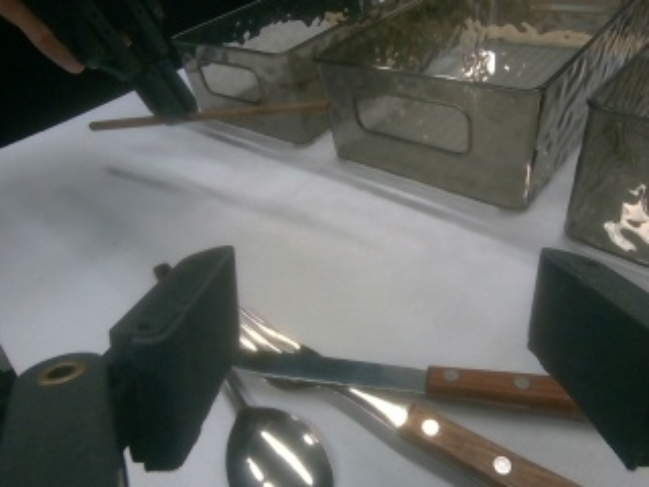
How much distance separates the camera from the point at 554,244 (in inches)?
9.15

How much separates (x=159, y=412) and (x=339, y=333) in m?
0.15

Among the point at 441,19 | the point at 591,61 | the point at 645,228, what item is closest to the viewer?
the point at 645,228

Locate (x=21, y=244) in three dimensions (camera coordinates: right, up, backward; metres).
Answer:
(-0.225, -0.001, -0.336)

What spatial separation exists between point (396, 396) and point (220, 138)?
0.977ft

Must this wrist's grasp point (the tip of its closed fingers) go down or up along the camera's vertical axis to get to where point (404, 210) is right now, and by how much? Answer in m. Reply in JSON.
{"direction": "up", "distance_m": 0.030}

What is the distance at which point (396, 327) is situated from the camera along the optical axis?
214mm

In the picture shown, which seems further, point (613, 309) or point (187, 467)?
point (187, 467)

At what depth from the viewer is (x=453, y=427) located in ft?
0.52

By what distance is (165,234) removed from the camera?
309 millimetres

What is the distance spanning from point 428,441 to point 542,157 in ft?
0.56

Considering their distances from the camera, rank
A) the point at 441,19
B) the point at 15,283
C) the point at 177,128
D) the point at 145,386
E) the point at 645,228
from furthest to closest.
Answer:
the point at 177,128 > the point at 441,19 > the point at 15,283 > the point at 645,228 > the point at 145,386

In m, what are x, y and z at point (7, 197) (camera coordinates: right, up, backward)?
(-0.276, 0.040, -0.394)

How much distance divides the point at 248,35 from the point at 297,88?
0.17m

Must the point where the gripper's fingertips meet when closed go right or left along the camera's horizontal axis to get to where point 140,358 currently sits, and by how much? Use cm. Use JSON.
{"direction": "left", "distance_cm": 4.1}

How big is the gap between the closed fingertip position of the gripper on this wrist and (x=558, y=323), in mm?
43

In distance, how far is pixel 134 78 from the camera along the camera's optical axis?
0.29m

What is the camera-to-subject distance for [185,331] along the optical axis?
0.07 meters

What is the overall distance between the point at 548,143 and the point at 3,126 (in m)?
1.03

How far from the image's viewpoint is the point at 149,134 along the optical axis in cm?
43.7

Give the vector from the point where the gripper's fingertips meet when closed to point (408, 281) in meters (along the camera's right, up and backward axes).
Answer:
(0.031, -0.011, -0.123)

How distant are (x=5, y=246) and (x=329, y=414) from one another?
0.29m

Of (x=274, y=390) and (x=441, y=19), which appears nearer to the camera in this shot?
(x=274, y=390)

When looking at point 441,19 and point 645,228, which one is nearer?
point 645,228

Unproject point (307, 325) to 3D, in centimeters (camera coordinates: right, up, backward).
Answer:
(-0.9, -4.2, -22.7)

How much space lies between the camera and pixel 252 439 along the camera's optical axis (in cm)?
18.2

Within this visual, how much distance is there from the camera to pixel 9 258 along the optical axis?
0.33 m
